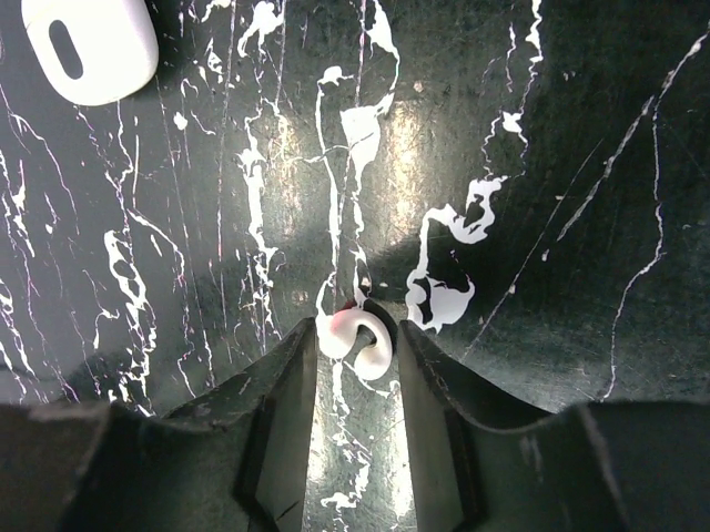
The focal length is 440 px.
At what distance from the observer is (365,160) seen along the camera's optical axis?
0.140m

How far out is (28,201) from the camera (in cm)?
24.7

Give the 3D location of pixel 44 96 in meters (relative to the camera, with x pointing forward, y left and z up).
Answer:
(0.205, 0.150, 0.083)

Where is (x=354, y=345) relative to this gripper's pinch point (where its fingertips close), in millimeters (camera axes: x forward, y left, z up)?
(21, 0, -10)

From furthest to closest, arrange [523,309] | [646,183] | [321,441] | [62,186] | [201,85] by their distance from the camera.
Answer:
[62,186]
[321,441]
[201,85]
[523,309]
[646,183]

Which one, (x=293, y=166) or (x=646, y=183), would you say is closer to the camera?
(x=646, y=183)

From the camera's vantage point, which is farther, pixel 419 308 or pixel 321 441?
pixel 321 441

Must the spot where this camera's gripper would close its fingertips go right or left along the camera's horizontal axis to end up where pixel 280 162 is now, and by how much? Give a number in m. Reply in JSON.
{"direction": "left", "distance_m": 0.027}

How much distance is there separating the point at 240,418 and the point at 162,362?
203mm

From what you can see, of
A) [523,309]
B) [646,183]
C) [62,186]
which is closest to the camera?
[646,183]

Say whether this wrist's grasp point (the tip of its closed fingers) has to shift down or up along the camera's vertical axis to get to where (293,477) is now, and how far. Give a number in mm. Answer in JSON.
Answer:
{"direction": "down", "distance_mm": 27}

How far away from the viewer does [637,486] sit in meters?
0.030

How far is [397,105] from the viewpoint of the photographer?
12.9 cm

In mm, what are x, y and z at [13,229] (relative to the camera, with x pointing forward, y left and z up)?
(268, 215, 25)

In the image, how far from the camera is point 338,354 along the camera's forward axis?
0.534 feet

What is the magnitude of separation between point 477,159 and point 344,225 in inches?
2.03

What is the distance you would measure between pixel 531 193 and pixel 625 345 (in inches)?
2.04

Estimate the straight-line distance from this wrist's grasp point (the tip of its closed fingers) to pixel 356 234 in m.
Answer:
0.032

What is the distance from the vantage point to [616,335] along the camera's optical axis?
124mm

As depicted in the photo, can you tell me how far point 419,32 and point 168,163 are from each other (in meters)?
0.118

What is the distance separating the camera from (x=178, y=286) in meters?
0.211

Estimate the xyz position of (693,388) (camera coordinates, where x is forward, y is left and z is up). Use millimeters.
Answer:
(120, -93, -33)

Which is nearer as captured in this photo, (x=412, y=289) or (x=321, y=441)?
(x=412, y=289)

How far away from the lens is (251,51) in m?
0.144

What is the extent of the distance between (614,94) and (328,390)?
14.8 cm

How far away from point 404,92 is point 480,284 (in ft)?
0.206

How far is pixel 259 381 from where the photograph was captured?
9.0cm
